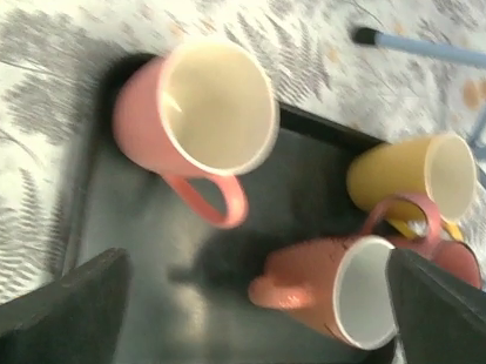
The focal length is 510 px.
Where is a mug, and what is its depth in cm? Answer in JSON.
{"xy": [195, 106], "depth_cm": 36.0}
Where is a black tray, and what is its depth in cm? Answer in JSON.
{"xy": [202, 344], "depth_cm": 40.4}
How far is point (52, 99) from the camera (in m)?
0.341
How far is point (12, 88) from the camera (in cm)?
32.6
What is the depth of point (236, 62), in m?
0.321
